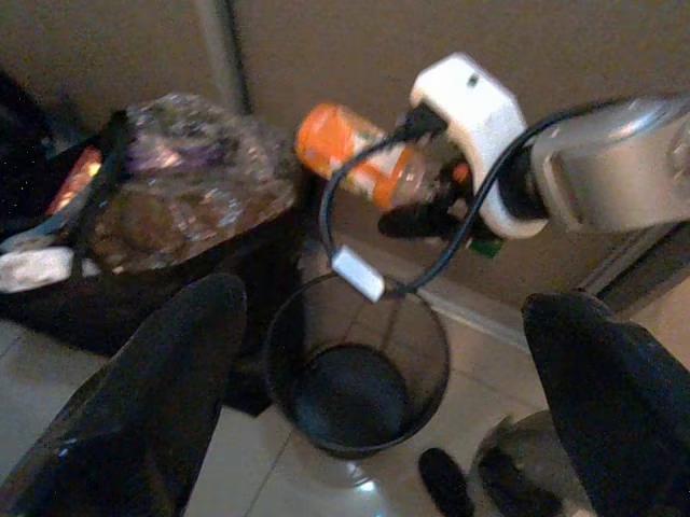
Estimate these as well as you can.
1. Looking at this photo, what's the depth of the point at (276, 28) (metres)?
In camera coordinates, the point at (276, 28) has a depth of 0.606 m.
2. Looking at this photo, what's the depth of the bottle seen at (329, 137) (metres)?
In camera coordinates, the bottle seen at (329, 137) has a depth of 0.327 m.
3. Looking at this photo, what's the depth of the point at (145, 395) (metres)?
In camera coordinates, the point at (145, 395) has a depth of 0.061 m.
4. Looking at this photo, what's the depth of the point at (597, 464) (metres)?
In camera coordinates, the point at (597, 464) has a depth of 0.075 m.
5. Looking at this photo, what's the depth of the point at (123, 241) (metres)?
In camera coordinates, the point at (123, 241) has a depth of 0.597 m.
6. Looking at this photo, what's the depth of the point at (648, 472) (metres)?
In camera coordinates, the point at (648, 472) has a depth of 0.062 m.
